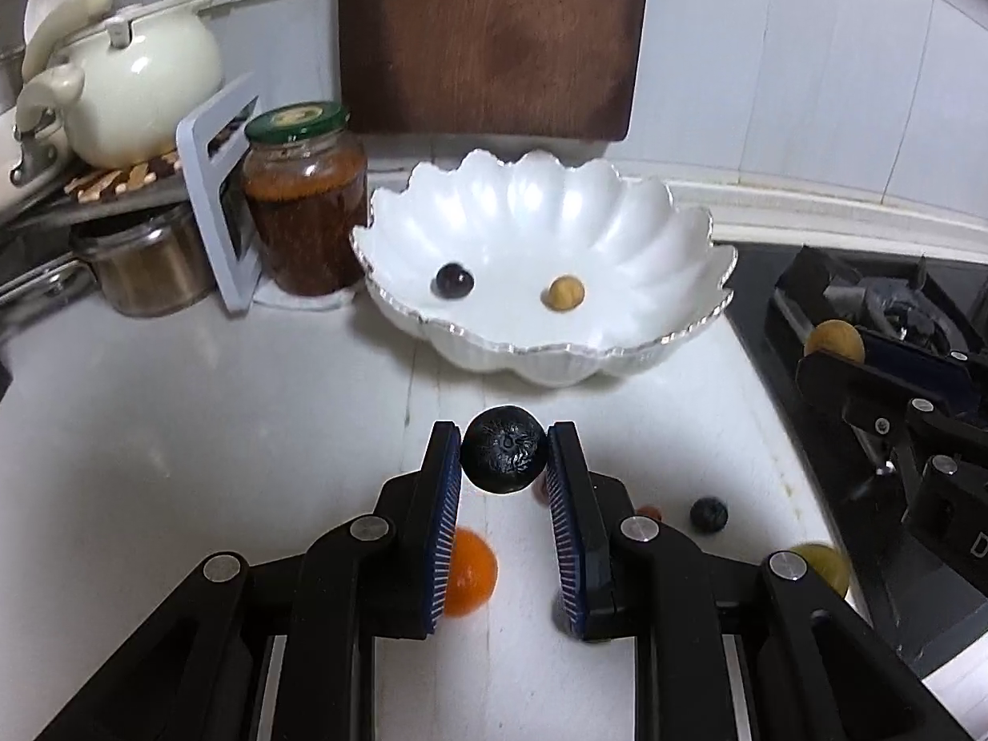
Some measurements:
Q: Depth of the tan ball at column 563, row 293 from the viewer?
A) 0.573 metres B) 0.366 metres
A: B) 0.366 metres
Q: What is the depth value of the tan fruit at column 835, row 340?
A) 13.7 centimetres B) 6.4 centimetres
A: A) 13.7 centimetres
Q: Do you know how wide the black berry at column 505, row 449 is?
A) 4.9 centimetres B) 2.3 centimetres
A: B) 2.3 centimetres
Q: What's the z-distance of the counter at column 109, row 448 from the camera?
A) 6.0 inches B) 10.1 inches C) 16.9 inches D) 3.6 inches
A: B) 10.1 inches
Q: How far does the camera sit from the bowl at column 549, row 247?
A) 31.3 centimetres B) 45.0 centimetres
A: B) 45.0 centimetres
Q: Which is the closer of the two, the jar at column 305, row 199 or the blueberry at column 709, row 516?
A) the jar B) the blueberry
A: B) the blueberry
